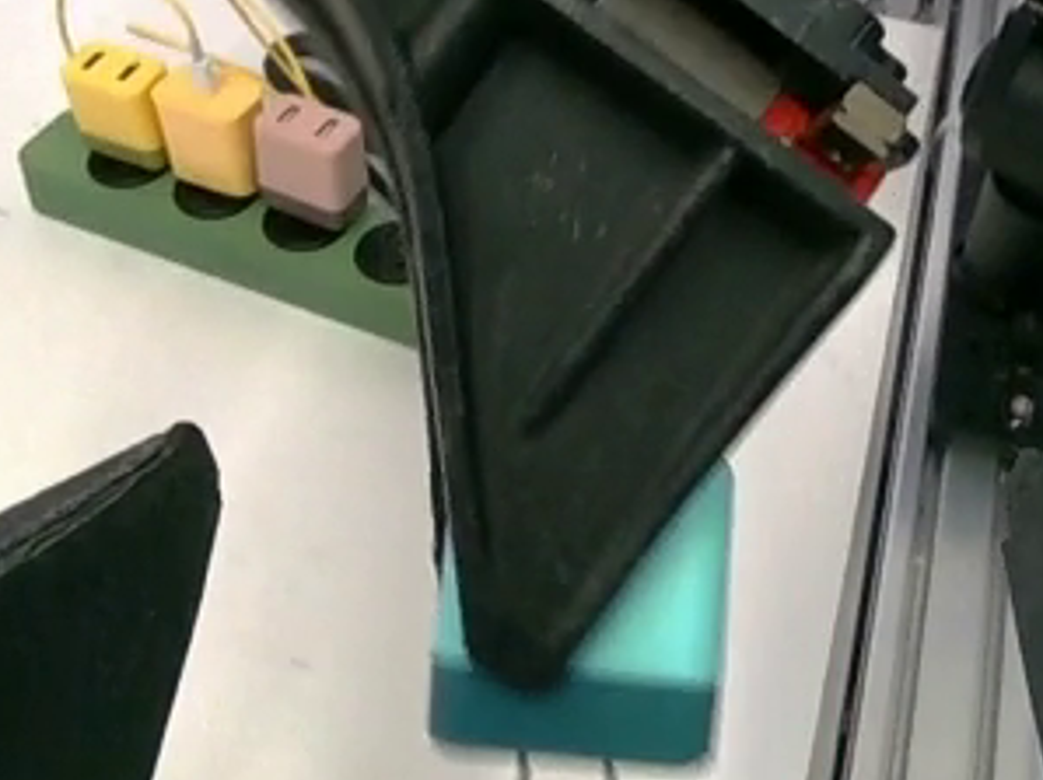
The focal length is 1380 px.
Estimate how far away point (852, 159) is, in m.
0.194
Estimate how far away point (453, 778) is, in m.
0.456
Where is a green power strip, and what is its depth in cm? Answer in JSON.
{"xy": [344, 278], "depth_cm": 57.1}
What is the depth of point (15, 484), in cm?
52.1
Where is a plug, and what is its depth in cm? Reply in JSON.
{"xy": [113, 78], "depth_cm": 57.1}
